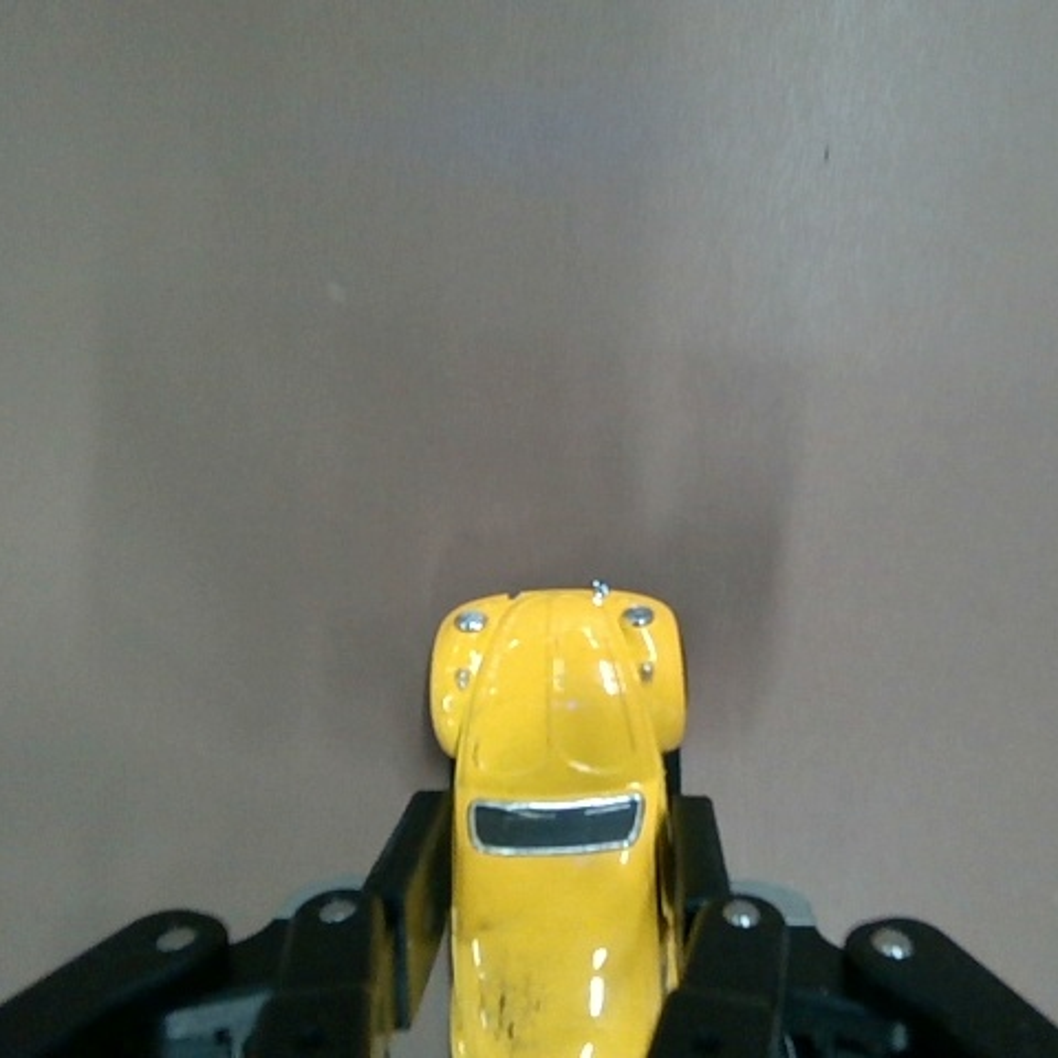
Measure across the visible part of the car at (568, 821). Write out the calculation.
True span ≈ 3.5 cm
Opposite edges: (455, 821), (666, 821)
Apparent span = 666 − 455 = 211 px
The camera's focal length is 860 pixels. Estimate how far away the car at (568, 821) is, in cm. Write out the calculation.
Depth = focal length × true span / apparent span = 860 × 3.5 / 211 = 14.3 cm
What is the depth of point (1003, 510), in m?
0.174
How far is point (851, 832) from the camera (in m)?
0.175
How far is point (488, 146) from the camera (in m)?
0.169
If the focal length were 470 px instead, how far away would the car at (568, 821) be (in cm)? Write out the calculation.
Depth = focal length × true span / apparent span = 470 × 3.5 / 211 = 7.8 cm
